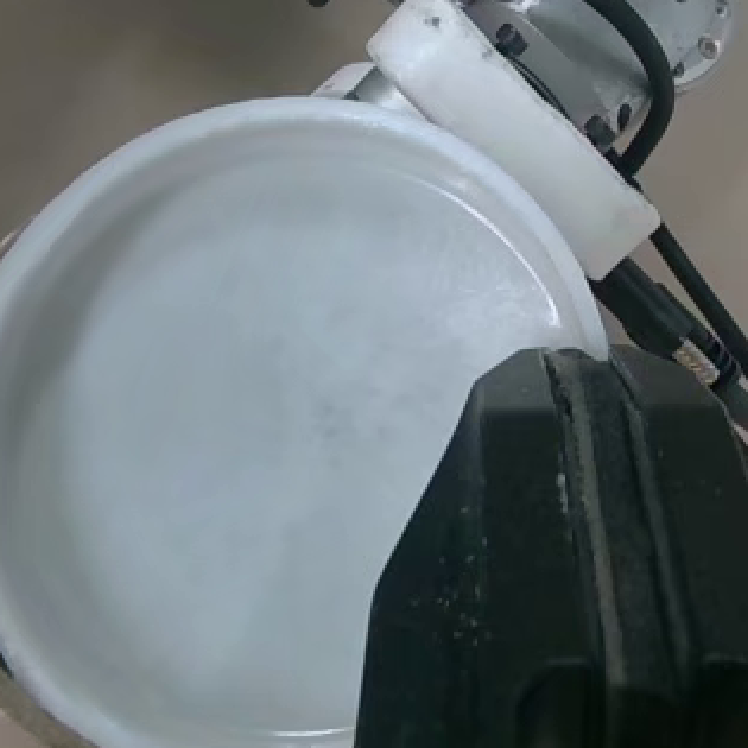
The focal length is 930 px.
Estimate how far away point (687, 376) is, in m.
0.08
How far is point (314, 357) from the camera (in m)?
0.10
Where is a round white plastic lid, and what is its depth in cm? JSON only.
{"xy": [224, 355], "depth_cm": 9.9}
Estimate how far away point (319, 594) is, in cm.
9.8
